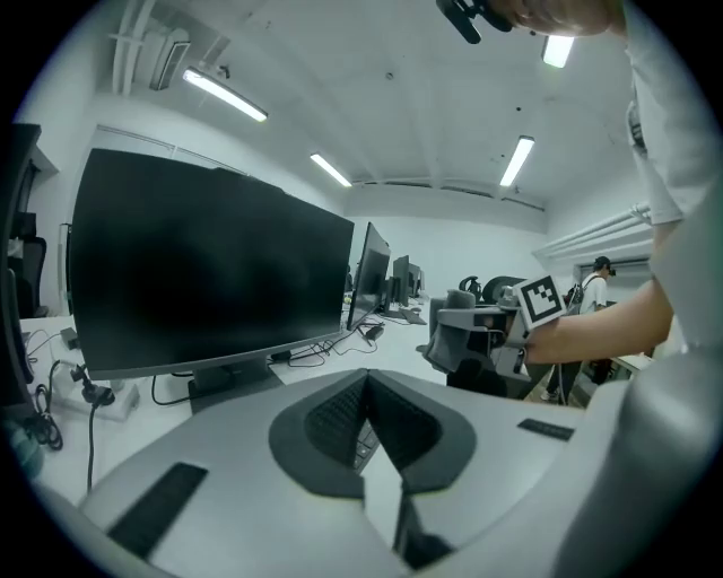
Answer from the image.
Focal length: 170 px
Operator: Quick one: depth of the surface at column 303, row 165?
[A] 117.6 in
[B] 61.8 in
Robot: [A]
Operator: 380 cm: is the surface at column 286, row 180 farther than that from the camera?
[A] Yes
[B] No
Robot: [B]
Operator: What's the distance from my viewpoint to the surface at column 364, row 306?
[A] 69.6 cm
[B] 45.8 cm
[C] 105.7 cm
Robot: [A]
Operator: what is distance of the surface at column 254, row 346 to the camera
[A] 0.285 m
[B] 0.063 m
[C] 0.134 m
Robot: [A]
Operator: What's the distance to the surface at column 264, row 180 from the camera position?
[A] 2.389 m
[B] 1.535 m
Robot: [A]
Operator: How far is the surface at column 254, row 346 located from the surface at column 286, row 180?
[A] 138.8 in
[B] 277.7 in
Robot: [A]
